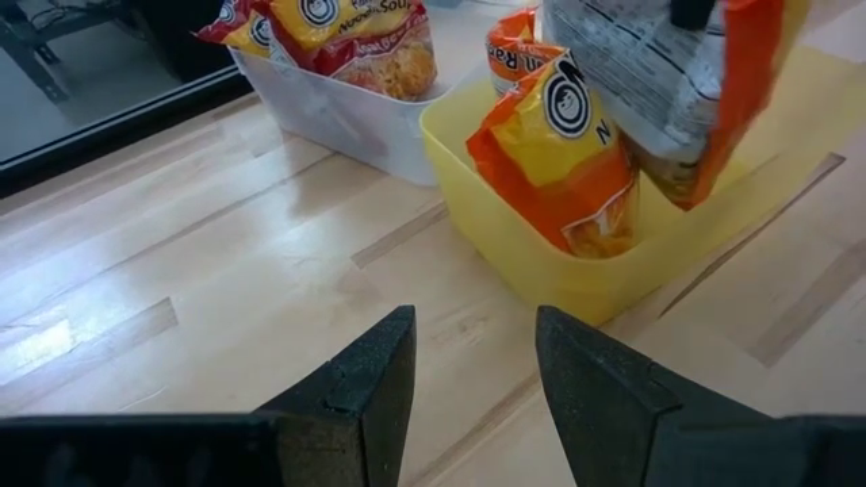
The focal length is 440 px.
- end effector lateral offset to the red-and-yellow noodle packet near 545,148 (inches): 1.2 to the right
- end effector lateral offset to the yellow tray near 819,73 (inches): 7.4 to the right
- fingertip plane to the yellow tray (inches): 5.8
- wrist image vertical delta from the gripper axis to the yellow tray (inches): 2.5 up
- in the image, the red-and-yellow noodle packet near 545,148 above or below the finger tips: above
